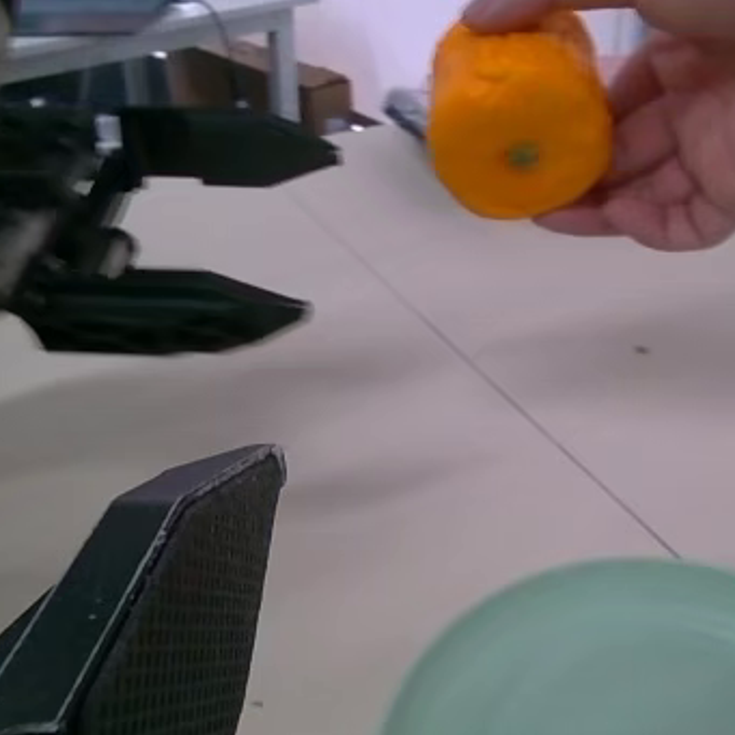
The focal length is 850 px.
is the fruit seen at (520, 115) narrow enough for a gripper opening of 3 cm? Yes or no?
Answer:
no
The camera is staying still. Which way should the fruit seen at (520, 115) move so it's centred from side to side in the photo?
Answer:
left
